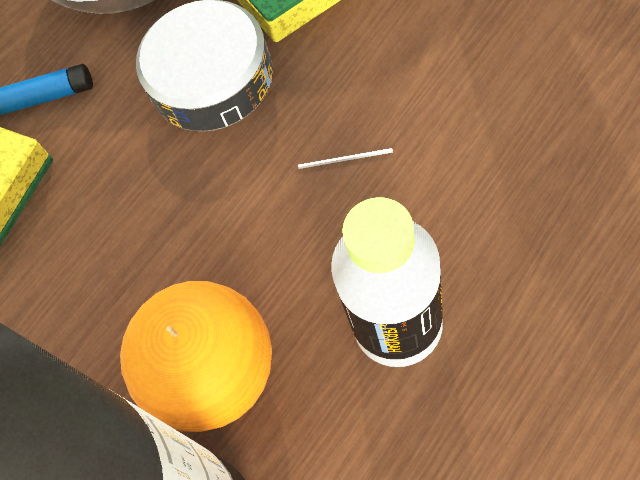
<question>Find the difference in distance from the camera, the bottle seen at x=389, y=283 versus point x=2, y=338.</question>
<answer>About 13.1 cm</answer>
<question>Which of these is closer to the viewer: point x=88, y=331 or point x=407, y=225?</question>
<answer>Point x=407, y=225</answer>
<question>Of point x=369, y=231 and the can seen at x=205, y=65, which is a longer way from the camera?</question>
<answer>The can seen at x=205, y=65</answer>
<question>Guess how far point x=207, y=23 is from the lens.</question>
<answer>About 51.8 cm</answer>
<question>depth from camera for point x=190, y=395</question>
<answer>About 38.9 cm</answer>
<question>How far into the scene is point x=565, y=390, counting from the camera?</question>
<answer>About 42.4 cm</answer>
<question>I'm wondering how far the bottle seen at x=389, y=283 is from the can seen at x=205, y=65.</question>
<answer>About 22.5 cm</answer>
